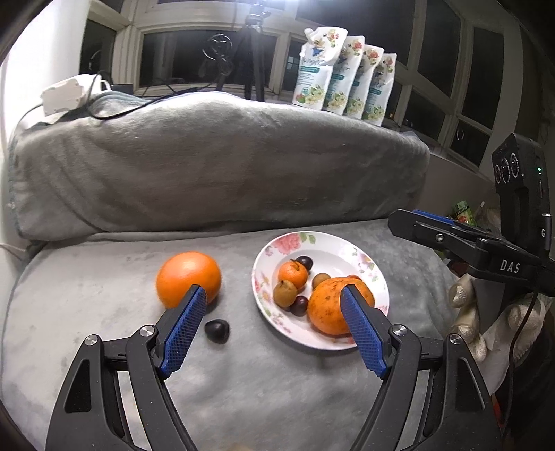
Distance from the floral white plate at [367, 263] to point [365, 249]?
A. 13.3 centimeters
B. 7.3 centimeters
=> B
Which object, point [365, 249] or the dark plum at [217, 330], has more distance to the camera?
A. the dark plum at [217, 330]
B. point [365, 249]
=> B
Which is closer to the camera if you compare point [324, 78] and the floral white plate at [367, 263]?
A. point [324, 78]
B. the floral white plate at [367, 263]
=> B
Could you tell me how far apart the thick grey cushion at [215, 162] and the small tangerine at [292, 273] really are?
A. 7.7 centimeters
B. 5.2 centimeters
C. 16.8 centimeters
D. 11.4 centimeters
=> C
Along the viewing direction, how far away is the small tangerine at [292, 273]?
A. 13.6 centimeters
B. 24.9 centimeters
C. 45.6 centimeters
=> B
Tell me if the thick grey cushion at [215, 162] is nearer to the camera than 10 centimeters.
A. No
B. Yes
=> A
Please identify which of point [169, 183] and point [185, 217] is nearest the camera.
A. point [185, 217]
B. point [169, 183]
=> B
